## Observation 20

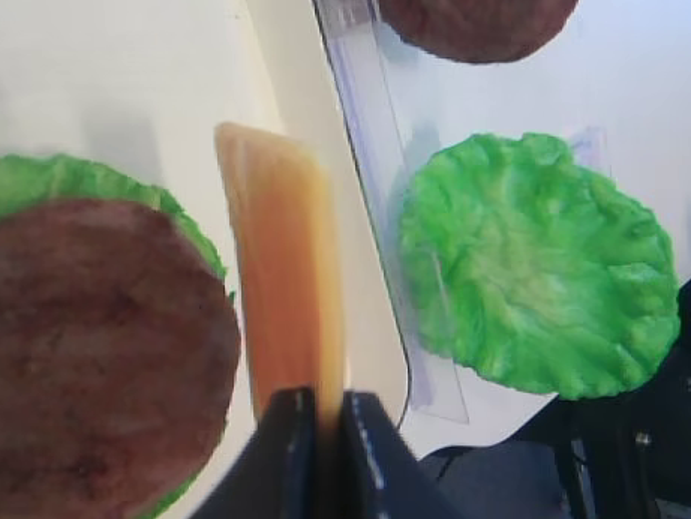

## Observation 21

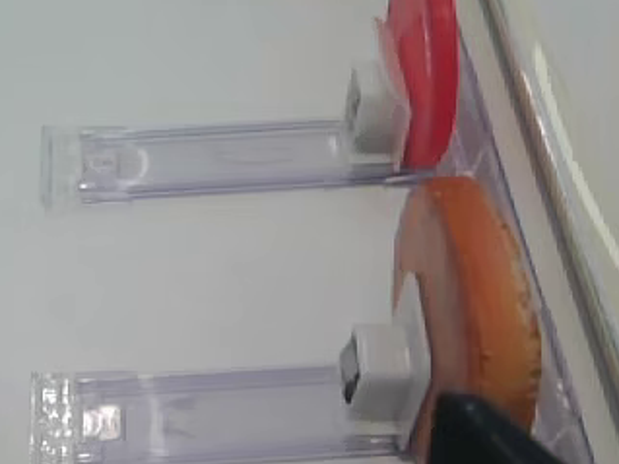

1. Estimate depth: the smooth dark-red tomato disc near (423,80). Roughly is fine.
0.34 meters.
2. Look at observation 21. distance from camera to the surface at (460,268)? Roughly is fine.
0.26 meters from the camera.
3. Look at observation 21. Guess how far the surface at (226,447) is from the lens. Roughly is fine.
Approximately 0.33 meters.
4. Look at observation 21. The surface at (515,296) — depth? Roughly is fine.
That's 0.26 meters.
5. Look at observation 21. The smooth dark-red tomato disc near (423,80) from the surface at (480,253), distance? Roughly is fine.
Roughly 0.10 meters in a straight line.
